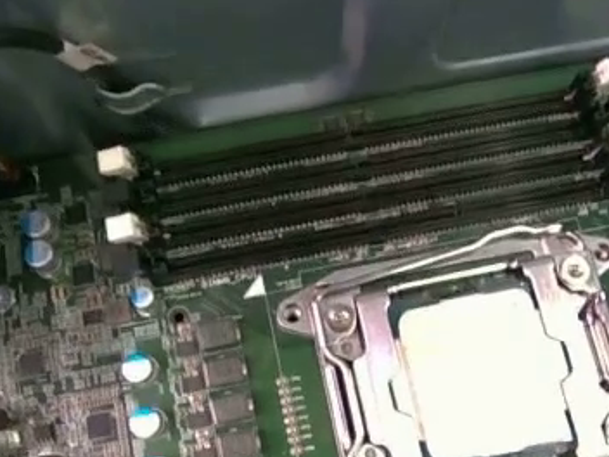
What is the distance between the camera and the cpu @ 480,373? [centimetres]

18.4 centimetres

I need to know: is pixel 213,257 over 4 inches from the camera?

yes

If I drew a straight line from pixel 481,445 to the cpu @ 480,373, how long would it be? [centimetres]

1.9 centimetres

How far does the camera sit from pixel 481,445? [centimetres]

17.7 centimetres

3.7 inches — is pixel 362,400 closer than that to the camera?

no

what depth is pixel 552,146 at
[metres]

0.212 metres

